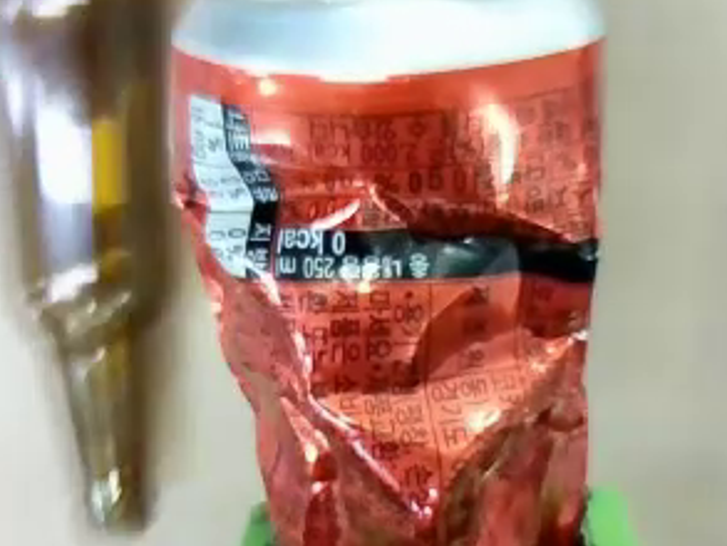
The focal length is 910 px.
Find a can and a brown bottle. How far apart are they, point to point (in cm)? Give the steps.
Can: pixel (390, 160), depth ≈ 9.5 cm
Brown bottle: pixel (80, 11), depth ≈ 22.3 cm
Gap in the image plane ≈ 11.1 cm
Depth gap = 22.3 - 9.5 = 12.8 cm
Total distance = sqrt(gap in the image plane^2 + depth gap^2) = sqrt(11.1^2 + 12.8^2) = 16.9 cm
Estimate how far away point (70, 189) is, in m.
0.241
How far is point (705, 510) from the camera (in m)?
0.302
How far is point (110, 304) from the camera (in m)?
0.256
